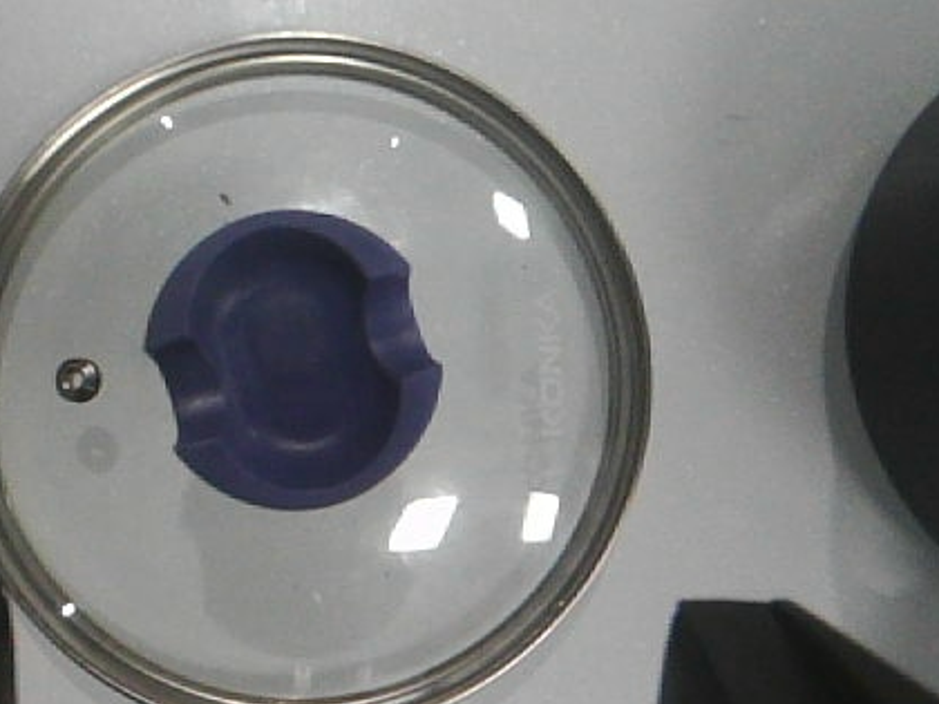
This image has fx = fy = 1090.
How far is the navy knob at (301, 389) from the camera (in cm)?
22.8
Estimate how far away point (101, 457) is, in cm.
28.0
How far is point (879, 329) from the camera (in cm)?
26.2
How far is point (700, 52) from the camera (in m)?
0.293
